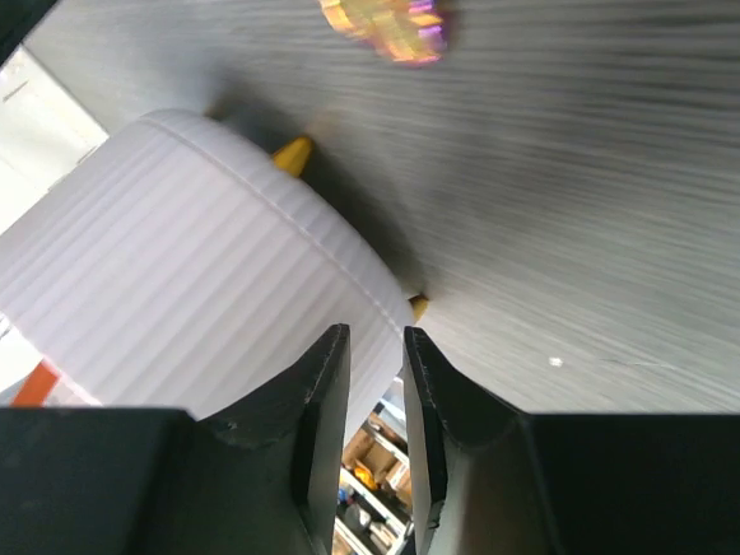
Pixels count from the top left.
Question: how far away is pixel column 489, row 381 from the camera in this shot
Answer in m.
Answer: 0.26m

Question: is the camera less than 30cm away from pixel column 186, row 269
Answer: yep

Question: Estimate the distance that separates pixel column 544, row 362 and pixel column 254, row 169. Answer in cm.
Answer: 12cm

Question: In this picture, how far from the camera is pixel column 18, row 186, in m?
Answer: 0.45m

